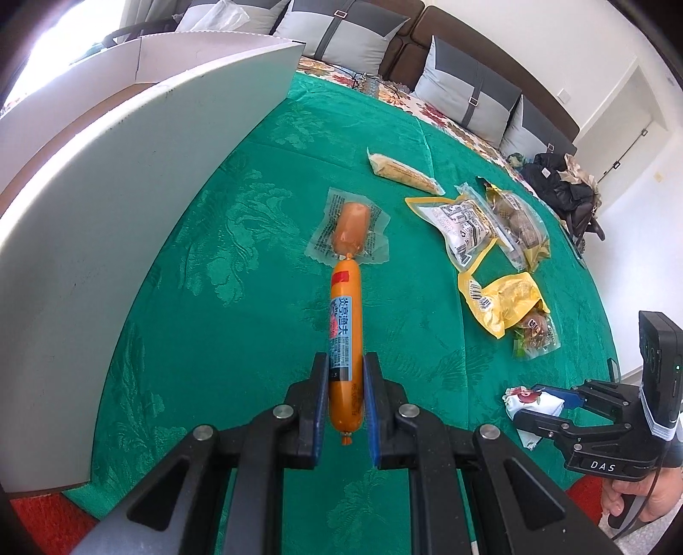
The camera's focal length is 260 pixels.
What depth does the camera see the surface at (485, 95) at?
91.6 cm.

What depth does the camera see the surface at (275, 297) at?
16.0 cm.

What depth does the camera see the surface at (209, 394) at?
11.7 cm.

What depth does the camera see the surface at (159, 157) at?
9.6 cm.

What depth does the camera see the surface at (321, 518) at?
10.2 cm.

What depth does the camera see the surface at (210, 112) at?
12.8 cm.

